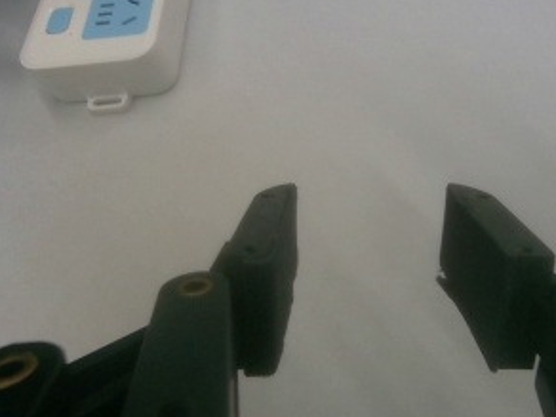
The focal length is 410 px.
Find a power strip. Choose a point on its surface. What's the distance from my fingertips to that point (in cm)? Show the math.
Where the fingertips would meet: pixel (366, 220), depth: about 11.2 cm
Power strip: pixel (103, 44), depth: about 20.2 cm
Ahead = object depth - fingertip depth = 20.2 - 11.2 = 9.0 cm
Right of the fingertips: about -12.2 cm
Down from the fingertips: about -8.0 cm
Total distance = sqrt(ahead^2 + right^2 + down^2) = sqrt(9.0^2 + (-12.2)^2 + (-8.0)^2) = 17.1 cm
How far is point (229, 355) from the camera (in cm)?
5.7
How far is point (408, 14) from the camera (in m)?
0.233
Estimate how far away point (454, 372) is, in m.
0.154
